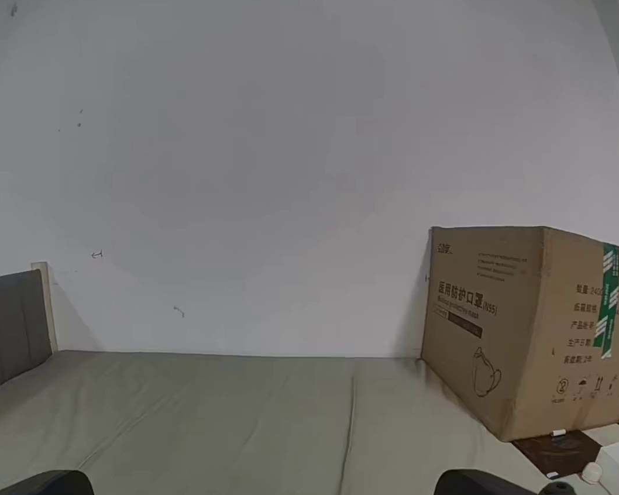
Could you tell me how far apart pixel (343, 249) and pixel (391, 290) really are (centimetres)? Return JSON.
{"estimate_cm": 23.6}
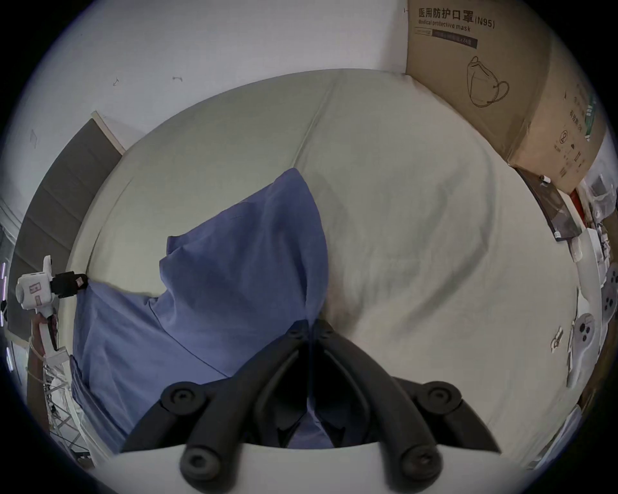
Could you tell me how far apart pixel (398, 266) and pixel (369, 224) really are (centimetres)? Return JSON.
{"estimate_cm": 4.5}
